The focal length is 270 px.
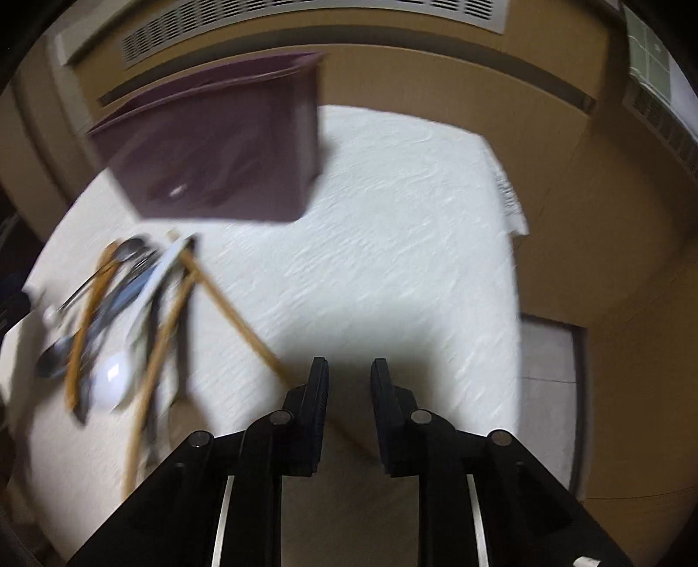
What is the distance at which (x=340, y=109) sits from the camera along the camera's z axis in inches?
11.21

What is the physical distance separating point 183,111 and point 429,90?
289 millimetres

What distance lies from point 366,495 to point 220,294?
13.8 cm

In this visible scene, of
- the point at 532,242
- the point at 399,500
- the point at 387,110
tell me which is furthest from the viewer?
the point at 532,242

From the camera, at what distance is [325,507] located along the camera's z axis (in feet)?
0.32

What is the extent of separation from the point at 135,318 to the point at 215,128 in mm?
132

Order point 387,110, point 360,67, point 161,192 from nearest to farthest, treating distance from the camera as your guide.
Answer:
point 161,192
point 360,67
point 387,110

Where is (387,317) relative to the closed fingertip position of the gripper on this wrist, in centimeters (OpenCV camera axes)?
(2.1, -2.4, 1.6)

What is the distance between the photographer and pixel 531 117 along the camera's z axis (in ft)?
0.75

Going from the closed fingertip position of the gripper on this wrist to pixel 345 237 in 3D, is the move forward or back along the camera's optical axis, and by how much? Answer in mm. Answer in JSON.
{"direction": "forward", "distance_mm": 45}

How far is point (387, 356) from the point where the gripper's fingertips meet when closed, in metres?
0.02

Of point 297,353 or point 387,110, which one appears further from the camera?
point 387,110

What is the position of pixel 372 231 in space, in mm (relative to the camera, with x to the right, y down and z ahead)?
(17, -43, 176)

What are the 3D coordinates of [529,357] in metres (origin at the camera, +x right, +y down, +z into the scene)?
(0.542, 0.185, 0.649)

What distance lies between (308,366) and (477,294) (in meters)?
0.11

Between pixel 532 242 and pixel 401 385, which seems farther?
pixel 532 242

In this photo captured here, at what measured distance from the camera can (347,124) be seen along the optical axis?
26.0 centimetres

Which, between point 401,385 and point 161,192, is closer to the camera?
point 401,385

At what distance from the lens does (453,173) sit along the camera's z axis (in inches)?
8.47

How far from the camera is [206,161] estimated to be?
0.435 ft

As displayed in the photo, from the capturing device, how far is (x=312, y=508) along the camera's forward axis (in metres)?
0.10

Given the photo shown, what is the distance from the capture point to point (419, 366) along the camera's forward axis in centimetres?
13.2

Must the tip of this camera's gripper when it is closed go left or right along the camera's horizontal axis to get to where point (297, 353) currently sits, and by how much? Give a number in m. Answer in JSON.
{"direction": "left", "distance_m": 0.027}

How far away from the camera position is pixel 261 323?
14.3cm

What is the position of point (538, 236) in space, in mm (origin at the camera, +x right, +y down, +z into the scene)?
(346, -108, 389)

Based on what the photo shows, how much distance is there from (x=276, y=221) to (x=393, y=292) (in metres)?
0.09

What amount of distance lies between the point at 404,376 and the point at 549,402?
30.34 inches
